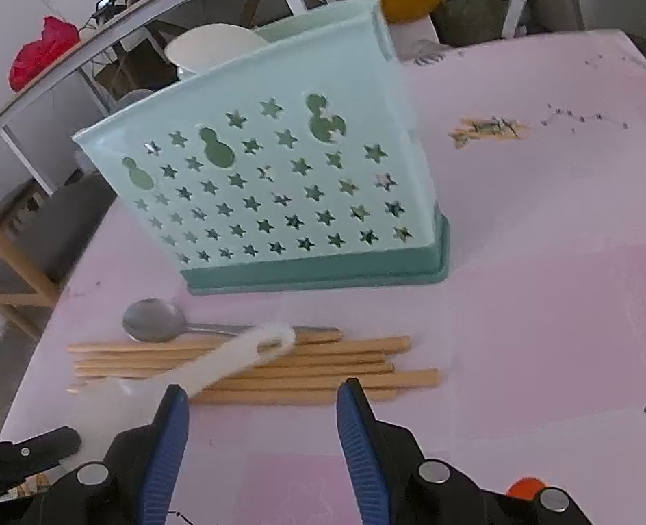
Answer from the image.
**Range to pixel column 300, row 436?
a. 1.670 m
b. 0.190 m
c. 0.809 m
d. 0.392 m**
b

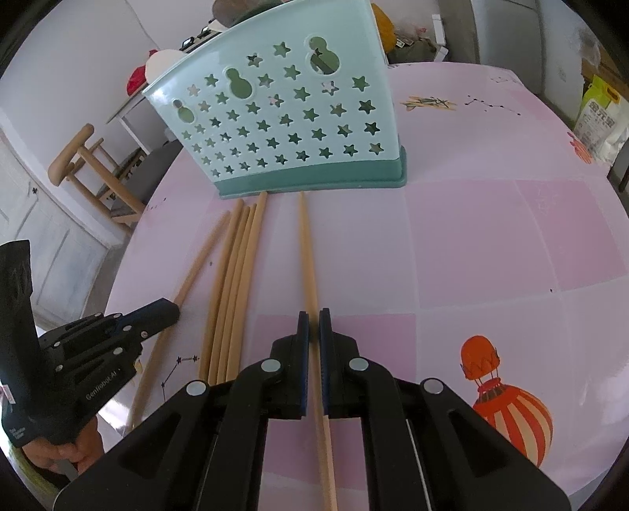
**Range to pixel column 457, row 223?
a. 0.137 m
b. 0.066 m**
a

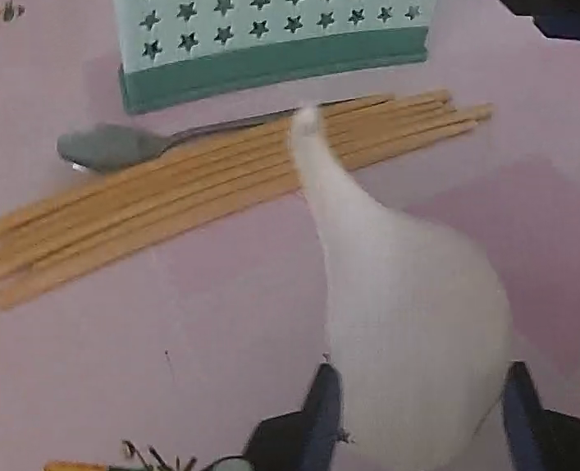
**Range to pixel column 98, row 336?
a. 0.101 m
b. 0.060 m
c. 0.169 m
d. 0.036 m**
c

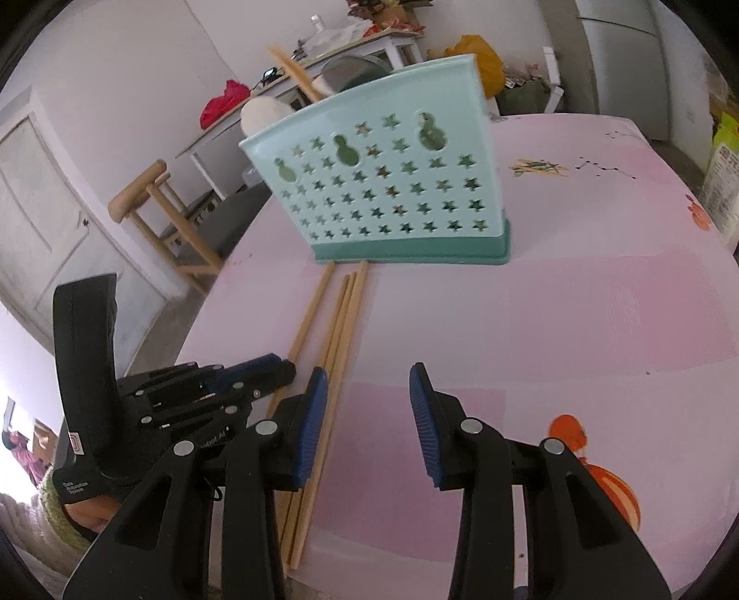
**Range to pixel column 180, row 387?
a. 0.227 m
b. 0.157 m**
b

